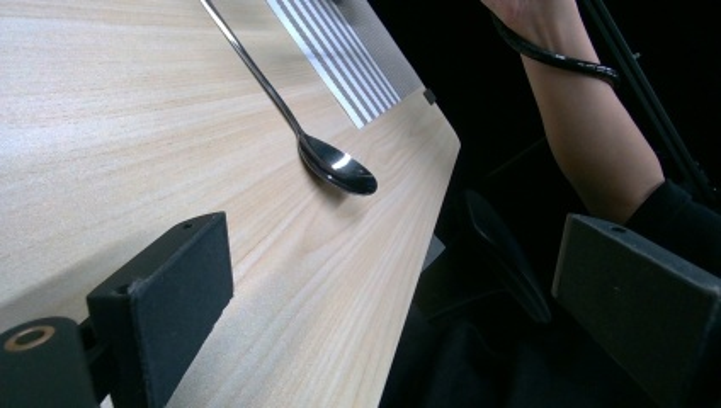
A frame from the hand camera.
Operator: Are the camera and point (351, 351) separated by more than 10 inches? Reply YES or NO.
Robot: NO
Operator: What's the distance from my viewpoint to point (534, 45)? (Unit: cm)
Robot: 34.8
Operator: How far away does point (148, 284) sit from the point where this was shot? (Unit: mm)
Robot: 62
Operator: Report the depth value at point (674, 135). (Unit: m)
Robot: 1.085
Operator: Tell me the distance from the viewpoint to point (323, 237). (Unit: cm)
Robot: 18.2
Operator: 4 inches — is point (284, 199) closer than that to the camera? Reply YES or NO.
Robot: NO
